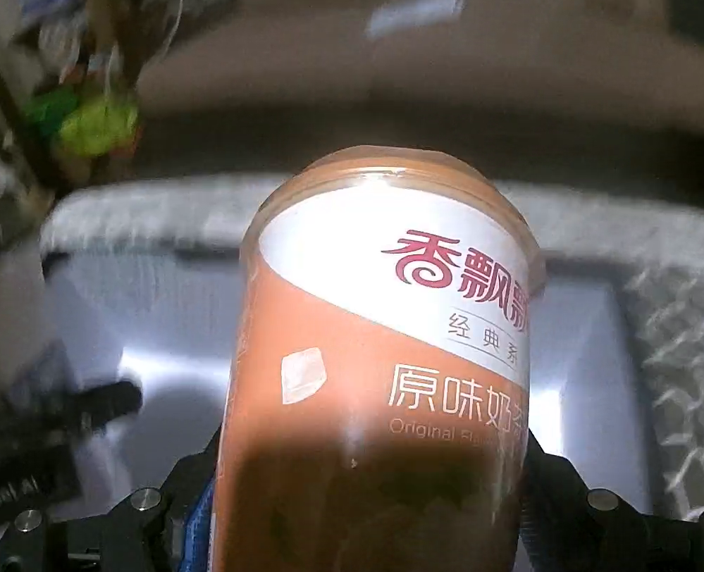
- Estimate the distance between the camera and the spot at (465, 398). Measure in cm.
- Approx. 8 centimeters.
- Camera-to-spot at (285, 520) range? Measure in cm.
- Approx. 7 centimeters.
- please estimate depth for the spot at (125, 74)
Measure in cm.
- Approx. 98 centimeters.
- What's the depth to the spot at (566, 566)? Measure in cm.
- Approx. 6 centimeters.
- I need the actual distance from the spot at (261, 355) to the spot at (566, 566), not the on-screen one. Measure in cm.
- Approx. 7 centimeters.
